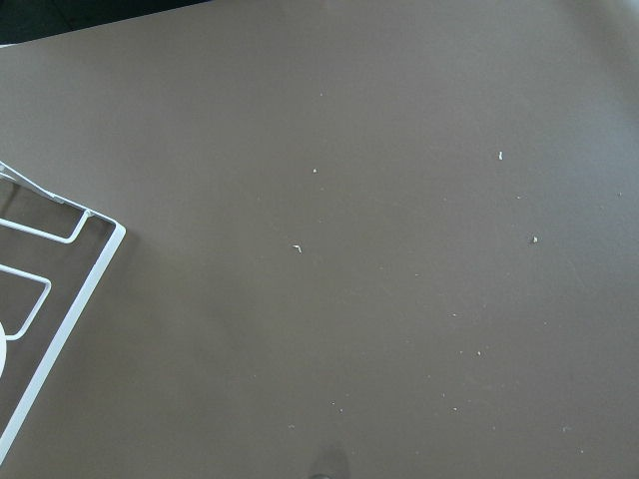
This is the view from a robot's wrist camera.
Comparing how far the surface at [562, 62] and the surface at [149, 388] are from the camera, the nearer is the surface at [149, 388].
Seen from the camera, the surface at [434, 358] lies at a depth of 326 mm.
Measured from the camera, the surface at [277, 283] is 339 mm away.
Of the surface at [473, 125] and the surface at [541, 379], the shallower in depth is the surface at [541, 379].
The depth at the surface at [450, 147] is 370 mm.
